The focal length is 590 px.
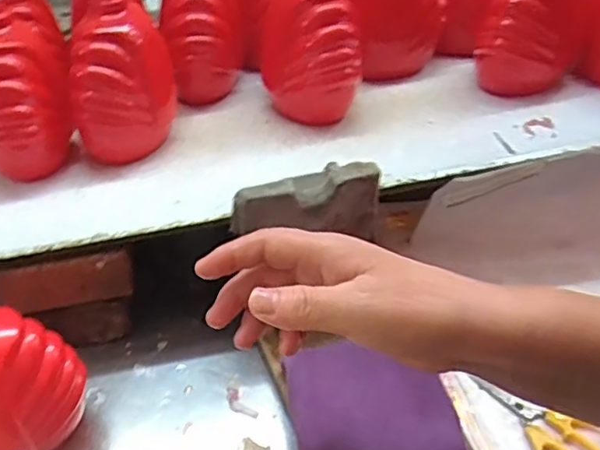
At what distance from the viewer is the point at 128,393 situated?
49.9 centimetres

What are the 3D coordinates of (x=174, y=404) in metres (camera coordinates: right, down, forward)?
(-0.111, 0.159, 0.499)

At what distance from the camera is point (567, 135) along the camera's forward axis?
2.024 feet

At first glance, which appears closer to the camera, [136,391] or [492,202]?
[136,391]

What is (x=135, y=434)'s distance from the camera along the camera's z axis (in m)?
0.46

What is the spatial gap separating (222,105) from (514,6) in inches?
12.19

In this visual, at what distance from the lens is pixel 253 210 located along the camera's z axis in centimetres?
47.6

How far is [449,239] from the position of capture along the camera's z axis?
637mm

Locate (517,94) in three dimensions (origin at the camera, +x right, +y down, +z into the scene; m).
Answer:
(0.230, -0.138, 0.693)

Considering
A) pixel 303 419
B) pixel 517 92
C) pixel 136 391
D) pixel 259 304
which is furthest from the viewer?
pixel 517 92

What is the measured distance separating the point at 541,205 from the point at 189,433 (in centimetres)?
40.8

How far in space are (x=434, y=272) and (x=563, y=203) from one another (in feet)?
1.23

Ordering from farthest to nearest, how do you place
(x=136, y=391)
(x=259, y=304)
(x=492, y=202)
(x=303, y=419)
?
(x=492, y=202) → (x=136, y=391) → (x=303, y=419) → (x=259, y=304)

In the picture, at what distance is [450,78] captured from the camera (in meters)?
0.76

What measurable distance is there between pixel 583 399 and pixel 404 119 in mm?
368

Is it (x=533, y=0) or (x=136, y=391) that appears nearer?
(x=136, y=391)

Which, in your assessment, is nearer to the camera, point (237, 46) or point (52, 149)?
point (52, 149)

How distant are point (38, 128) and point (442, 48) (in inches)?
20.62

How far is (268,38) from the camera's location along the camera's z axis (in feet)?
2.11

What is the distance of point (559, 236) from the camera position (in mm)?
655

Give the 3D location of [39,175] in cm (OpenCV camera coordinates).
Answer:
(-25.0, -4.8, 54.0)

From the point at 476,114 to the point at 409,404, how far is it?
1.124ft

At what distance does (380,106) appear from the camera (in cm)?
65.8
